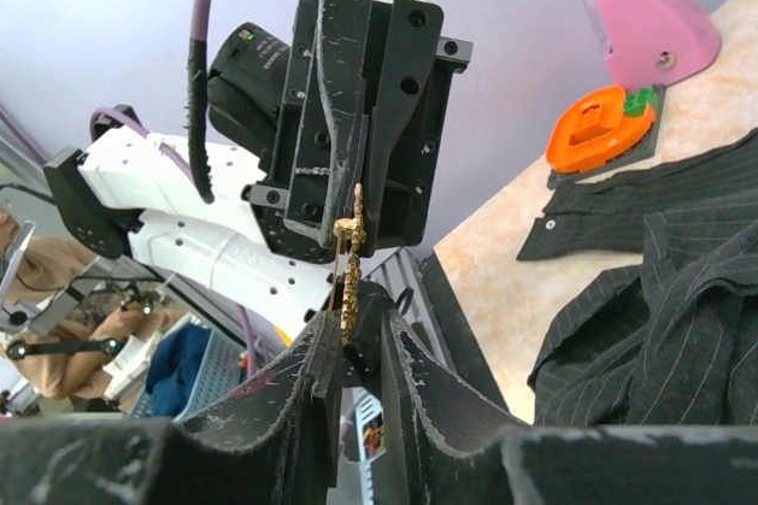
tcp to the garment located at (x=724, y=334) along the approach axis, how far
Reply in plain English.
About 3.3 cm.
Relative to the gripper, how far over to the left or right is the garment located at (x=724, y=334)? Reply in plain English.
15.4 cm right, roughly.
